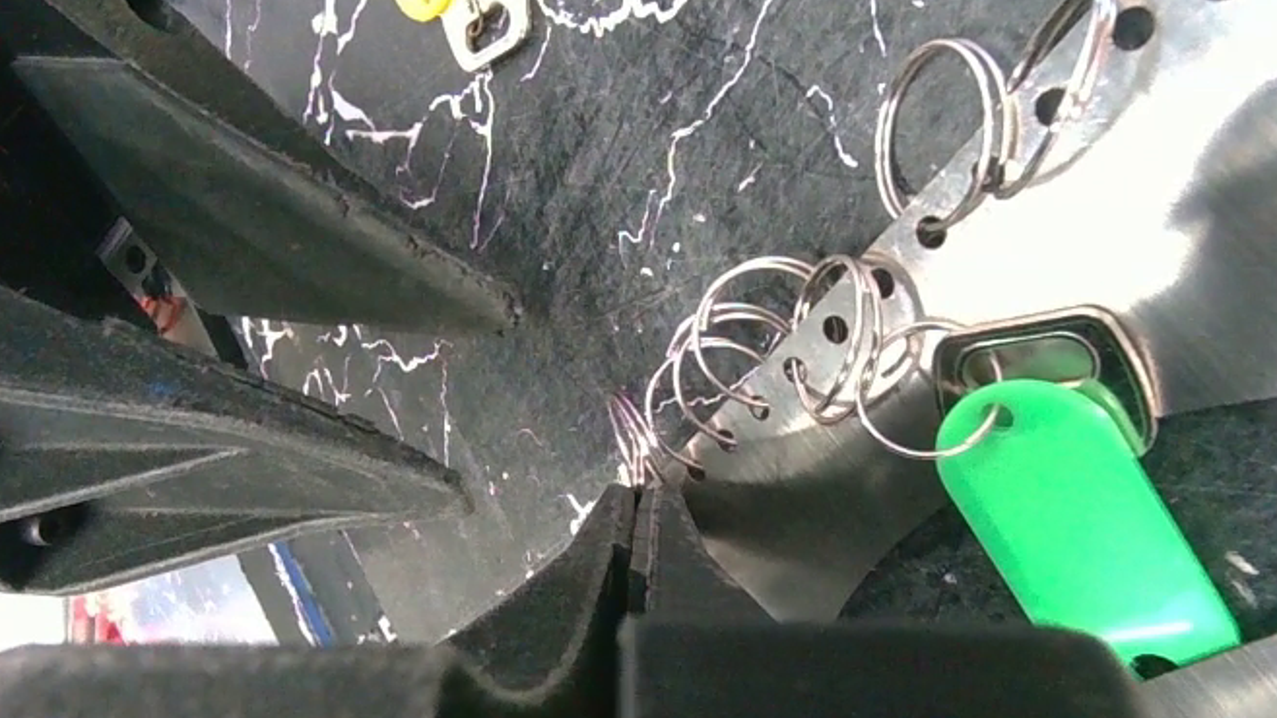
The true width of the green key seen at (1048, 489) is 0.9 inches.
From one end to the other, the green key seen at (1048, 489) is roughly 1.5 inches.
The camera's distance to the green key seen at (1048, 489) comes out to 4.0 inches.
